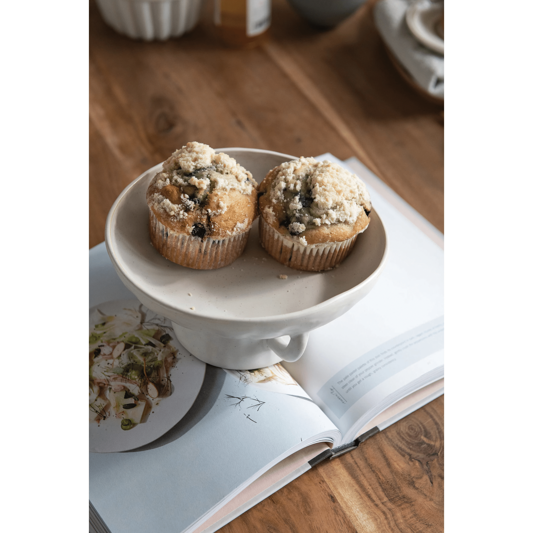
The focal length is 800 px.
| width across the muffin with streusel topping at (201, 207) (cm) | 7.0 |
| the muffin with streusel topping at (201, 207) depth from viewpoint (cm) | 50.9 |
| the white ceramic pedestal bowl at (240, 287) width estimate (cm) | 16.3 |
